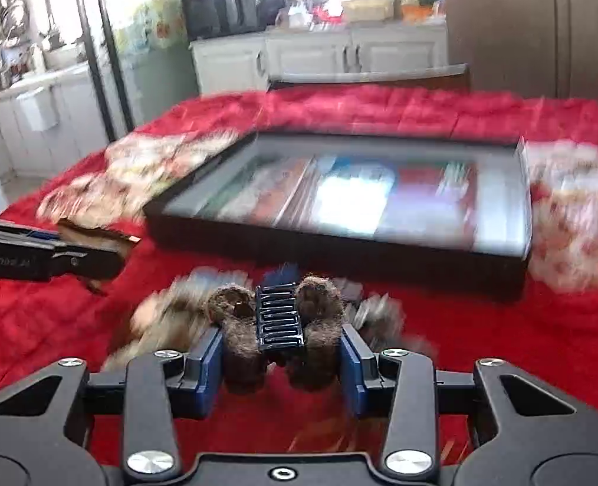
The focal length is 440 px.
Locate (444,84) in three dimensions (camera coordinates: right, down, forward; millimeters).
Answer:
(303, -325, 833)

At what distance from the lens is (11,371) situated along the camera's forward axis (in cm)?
26.6

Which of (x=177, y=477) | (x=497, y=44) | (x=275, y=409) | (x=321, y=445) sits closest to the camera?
(x=177, y=477)

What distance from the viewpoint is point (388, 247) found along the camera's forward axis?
28.9 centimetres

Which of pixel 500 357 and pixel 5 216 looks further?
pixel 5 216

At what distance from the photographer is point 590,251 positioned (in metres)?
0.30

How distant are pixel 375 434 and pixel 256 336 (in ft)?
0.36

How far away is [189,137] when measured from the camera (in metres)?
0.67

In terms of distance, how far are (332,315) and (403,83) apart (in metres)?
0.83

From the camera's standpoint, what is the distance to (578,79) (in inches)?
47.18

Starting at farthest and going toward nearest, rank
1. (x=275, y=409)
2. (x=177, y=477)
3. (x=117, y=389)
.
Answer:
(x=275, y=409) > (x=117, y=389) > (x=177, y=477)

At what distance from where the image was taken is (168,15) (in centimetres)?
215.5

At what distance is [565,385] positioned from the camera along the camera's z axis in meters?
0.20

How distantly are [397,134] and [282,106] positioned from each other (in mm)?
323

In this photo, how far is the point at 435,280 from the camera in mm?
286

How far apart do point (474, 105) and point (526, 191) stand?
0.36 m

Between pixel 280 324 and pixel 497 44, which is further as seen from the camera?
pixel 497 44

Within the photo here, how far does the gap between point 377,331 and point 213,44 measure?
222.9 cm

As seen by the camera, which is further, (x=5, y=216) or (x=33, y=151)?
(x=33, y=151)

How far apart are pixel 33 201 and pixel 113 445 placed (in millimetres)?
463

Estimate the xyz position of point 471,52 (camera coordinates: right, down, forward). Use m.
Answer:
(0.602, -0.652, 1.335)

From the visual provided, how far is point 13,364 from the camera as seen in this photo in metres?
0.27

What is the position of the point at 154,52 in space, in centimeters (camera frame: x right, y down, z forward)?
(-77.5, -102.7, 213.1)
